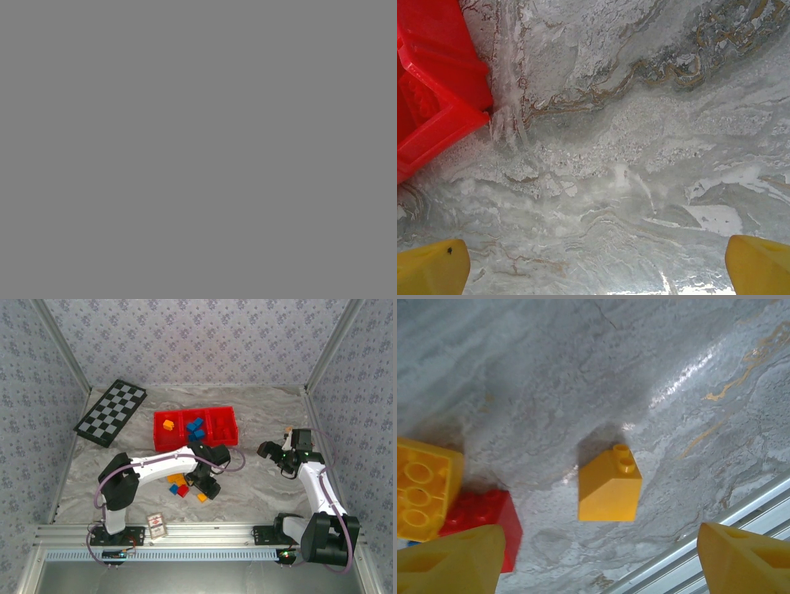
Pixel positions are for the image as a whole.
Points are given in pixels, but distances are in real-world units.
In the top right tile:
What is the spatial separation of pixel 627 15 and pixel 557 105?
87 millimetres

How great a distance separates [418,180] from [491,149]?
127 mm

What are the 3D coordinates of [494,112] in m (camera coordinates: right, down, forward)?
(-0.095, -0.033, 0.251)

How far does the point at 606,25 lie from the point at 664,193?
0.131 metres

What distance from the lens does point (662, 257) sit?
18.2cm

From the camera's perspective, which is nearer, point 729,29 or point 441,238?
point 729,29

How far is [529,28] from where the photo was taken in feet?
0.753

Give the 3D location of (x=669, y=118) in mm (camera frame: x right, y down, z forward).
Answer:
(52, -20, 178)

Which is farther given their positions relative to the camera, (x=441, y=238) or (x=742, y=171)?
(x=441, y=238)

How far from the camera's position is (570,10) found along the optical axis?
21.1 cm

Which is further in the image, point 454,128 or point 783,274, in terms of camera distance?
point 454,128

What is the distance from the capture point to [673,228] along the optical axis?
179 millimetres

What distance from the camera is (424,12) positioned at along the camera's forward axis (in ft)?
0.688

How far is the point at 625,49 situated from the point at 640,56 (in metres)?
0.013

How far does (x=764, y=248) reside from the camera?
0.077 meters

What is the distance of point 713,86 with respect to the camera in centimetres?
16.5

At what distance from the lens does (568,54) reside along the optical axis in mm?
212
